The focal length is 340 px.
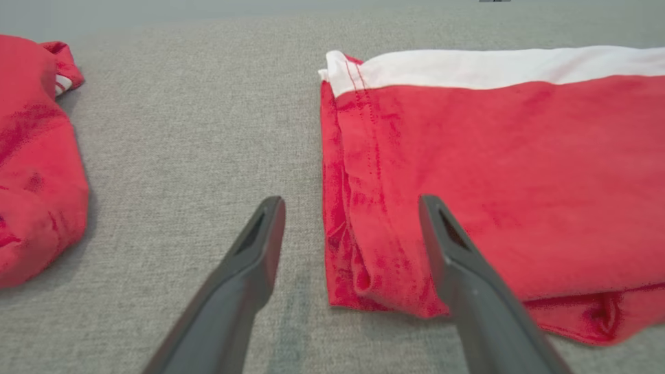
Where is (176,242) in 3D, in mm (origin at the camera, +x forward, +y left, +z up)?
(148, 66, -23)

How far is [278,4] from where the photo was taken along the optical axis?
58.9 cm

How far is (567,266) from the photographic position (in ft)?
0.352

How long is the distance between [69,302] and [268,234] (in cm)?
10.4

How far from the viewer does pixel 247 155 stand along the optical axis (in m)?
0.179

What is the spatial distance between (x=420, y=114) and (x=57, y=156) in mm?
187

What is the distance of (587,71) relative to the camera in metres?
0.181

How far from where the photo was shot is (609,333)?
0.108m

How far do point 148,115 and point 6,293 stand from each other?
11.5 cm

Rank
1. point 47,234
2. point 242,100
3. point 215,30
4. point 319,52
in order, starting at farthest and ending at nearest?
point 215,30, point 319,52, point 242,100, point 47,234

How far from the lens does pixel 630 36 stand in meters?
0.247

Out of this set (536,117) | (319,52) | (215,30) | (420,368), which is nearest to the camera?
(420,368)

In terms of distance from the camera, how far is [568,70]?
0.183 m

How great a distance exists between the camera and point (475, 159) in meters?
0.154

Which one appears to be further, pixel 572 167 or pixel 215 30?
pixel 215 30

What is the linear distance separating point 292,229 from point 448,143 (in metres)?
0.085

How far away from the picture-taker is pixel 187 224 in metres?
0.153

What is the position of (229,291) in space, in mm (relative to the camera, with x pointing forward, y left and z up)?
(71, 21, -21)

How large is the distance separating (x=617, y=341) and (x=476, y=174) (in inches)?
3.19

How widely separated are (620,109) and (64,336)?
0.889 ft

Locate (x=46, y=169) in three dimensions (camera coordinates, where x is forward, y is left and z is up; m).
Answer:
(0.165, 0.136, 0.008)

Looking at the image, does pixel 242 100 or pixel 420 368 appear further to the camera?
pixel 242 100

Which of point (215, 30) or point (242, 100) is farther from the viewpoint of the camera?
point (215, 30)
